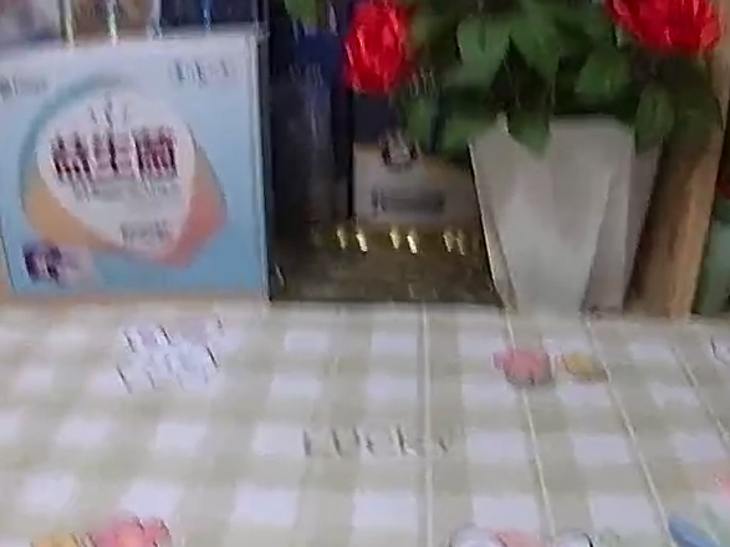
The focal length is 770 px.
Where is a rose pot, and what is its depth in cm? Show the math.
Position in the image: (561, 210)
Opposite edges: (481, 215), (644, 215)
Size in pixels = 644 − 481 = 163 px
True size ≈ 13.5 cm
Depth = focal length × true size / size in pixels = 770 × 13.5 / 163 = 63.8 cm
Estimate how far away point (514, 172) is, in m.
0.58
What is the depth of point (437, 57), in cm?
50.0
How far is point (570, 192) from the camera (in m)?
0.58
